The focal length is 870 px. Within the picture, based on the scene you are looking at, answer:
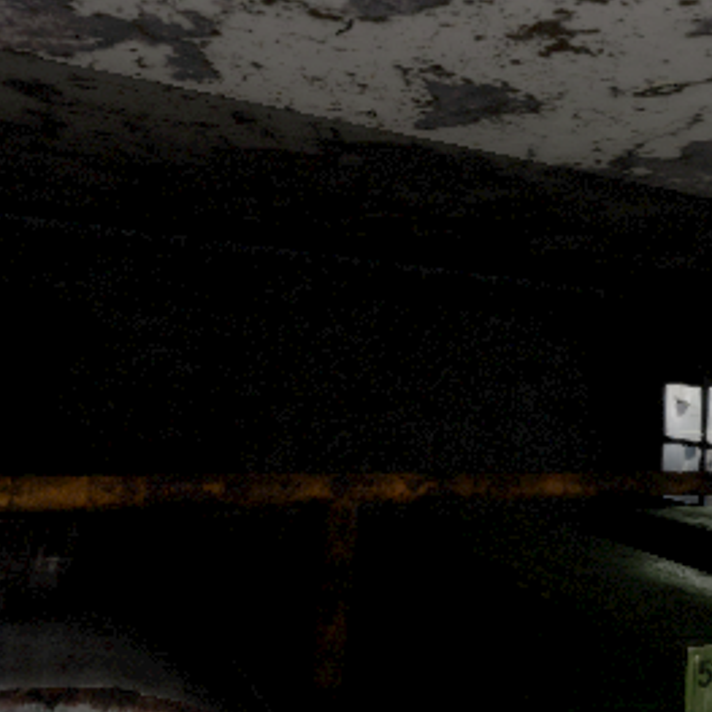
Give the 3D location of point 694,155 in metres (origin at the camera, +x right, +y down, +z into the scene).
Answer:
(2.81, -1.66, 6.68)

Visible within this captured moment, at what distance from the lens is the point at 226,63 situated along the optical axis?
19.2ft

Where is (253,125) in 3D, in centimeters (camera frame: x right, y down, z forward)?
(-82, -197, 744)

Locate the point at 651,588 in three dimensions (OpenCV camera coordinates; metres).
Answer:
(2.97, 2.27, 8.67)

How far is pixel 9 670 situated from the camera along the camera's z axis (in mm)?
4113

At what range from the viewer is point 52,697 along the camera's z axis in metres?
3.93

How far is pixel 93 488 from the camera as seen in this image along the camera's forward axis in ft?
11.5

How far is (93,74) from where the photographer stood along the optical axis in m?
6.51

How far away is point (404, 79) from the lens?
5.69 m

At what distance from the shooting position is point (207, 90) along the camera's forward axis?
6559 mm

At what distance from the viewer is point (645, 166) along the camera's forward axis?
723 cm

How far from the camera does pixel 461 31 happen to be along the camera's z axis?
15.4 ft
